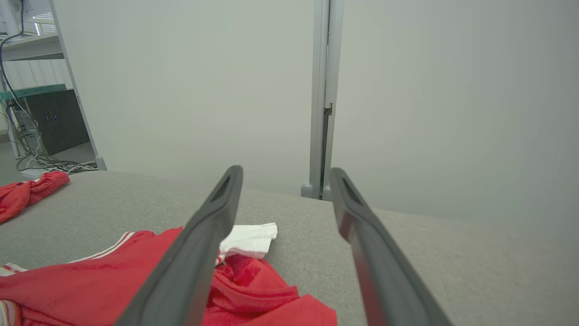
range to the spot at (403, 79)	0.525 m
the spot at (96, 27) vs the spot at (325, 290) closest	the spot at (325, 290)
which farther the spot at (331, 16) vs the spot at (141, 123)	the spot at (141, 123)
measured depth of the spot at (441, 83)	0.504 m
the spot at (445, 16) observed depth	0.456 m
